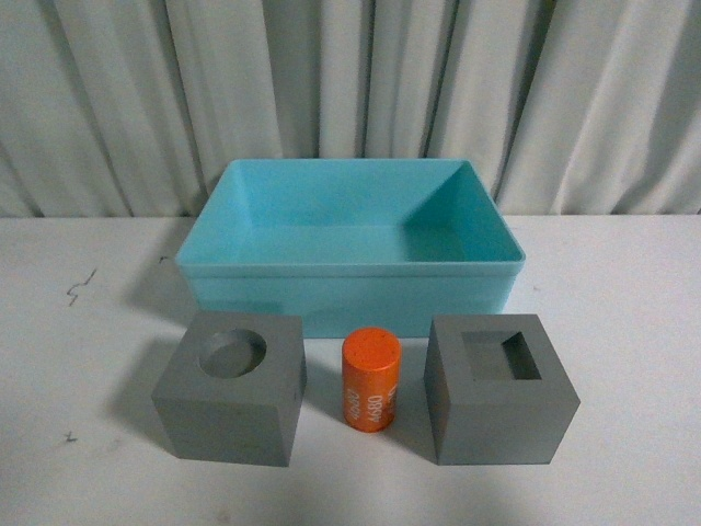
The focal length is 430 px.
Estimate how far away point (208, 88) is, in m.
0.49
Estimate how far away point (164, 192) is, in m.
0.64
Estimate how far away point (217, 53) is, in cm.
49.3
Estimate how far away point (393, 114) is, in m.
0.56
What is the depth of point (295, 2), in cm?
49.0
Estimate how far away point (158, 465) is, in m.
0.34
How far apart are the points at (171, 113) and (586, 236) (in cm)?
61.1
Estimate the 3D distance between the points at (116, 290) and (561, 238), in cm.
60.8
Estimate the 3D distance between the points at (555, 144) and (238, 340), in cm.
47.5
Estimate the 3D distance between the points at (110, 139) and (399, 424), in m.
0.50
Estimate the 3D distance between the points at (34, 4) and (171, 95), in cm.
18.4
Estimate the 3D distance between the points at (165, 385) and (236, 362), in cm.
5.3
